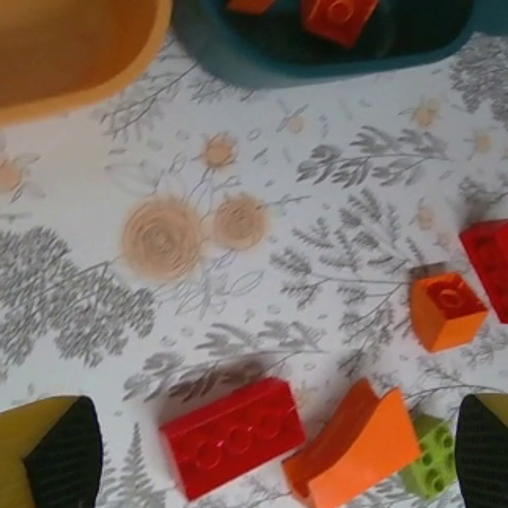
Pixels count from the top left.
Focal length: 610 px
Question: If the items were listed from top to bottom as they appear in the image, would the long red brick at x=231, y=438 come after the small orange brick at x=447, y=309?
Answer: yes

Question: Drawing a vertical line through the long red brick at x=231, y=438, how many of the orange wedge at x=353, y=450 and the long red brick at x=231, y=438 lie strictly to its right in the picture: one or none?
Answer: one

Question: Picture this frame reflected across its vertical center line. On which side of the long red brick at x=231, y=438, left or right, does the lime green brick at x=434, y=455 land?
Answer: left

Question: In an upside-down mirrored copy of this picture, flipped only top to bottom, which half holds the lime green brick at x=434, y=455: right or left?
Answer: right

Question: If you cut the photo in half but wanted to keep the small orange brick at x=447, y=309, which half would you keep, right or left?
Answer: right

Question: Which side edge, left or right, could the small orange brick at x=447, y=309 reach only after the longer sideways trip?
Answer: left

